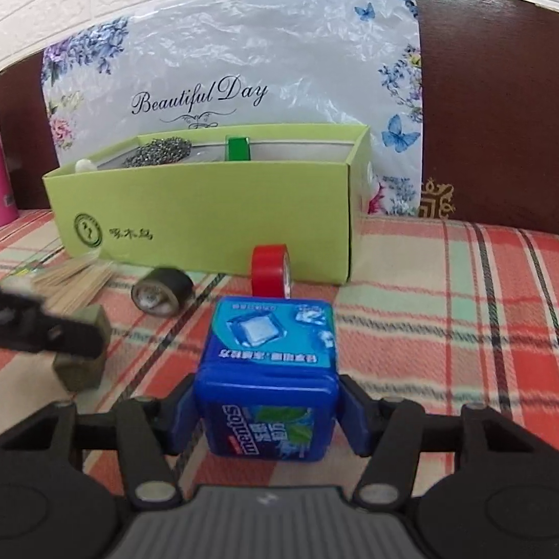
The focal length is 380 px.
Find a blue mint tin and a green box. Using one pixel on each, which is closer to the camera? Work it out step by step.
Blue mint tin: pixel (266, 384), depth ≈ 11.3 cm
Green box: pixel (201, 215), depth ≈ 26.9 cm
Compare the depths: 11.3 < 26.9
Closer to the camera: blue mint tin
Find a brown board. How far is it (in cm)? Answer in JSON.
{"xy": [514, 74], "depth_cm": 26.1}
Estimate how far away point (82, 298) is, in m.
0.270
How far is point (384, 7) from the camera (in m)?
0.270
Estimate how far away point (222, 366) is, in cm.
11.8
